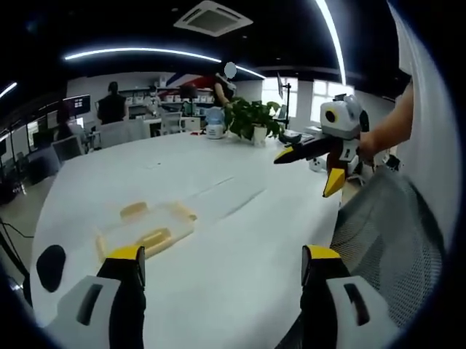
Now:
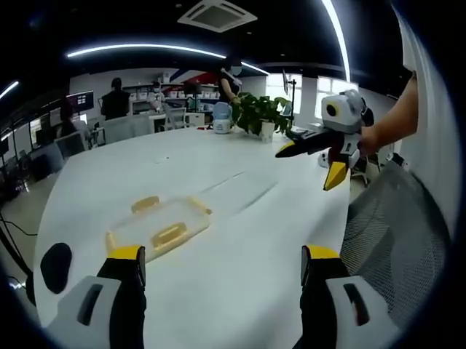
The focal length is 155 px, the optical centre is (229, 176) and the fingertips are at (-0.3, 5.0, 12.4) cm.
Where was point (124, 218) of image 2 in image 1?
[114, 222]
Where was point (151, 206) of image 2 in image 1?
[138, 211]
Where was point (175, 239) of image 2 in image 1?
[160, 244]
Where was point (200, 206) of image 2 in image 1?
[186, 212]
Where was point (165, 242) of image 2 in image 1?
[150, 246]
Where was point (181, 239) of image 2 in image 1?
[166, 244]
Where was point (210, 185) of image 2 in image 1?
[199, 191]
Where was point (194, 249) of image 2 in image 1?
[177, 253]
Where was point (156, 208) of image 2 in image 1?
[144, 213]
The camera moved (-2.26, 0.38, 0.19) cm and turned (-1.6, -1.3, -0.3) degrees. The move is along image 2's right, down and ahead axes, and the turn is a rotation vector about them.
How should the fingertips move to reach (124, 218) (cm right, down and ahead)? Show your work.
In image 1: (114, 222)
Lens distortion: too large to triangulate
Depth by eye ≈ 24.9 cm
Right of the camera ≈ -21.0 cm
Down from the camera ≈ 8.5 cm
From the fingertips = (right, down, depth) - fingertips = (-21.0, 8.5, 24.9) - (-0.3, 5.0, 12.4) = (-20.7, 3.5, 12.5) cm
Between the fingers? no
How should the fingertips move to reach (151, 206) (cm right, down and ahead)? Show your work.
In image 1: (138, 211)
Lens distortion: too large to triangulate
Depth by eye ≈ 26.7 cm
Right of the camera ≈ -15.2 cm
Down from the camera ≈ 5.8 cm
From the fingertips = (right, down, depth) - fingertips = (-15.2, 5.8, 26.7) - (-0.3, 5.0, 12.4) = (-14.9, 0.8, 14.3) cm
Between the fingers? no
